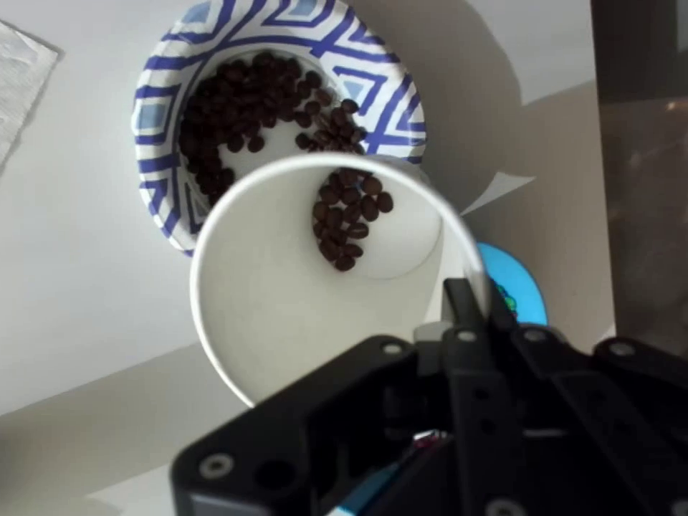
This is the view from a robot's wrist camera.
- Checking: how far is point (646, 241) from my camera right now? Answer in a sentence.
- The camera is separated from point (646, 241) by 186.5cm.
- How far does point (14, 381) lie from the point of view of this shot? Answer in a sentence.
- From the lens, point (14, 381) is about 27.1cm away.
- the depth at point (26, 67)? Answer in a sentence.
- The depth at point (26, 67) is 23.9cm.
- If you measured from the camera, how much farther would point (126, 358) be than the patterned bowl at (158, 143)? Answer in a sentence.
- The depth of point (126, 358) minus the depth of the patterned bowl at (158, 143) comes out to 5.4cm.
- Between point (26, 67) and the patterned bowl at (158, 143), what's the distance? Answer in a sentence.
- distance from point (26, 67) to the patterned bowl at (158, 143) is roughly 6.6cm
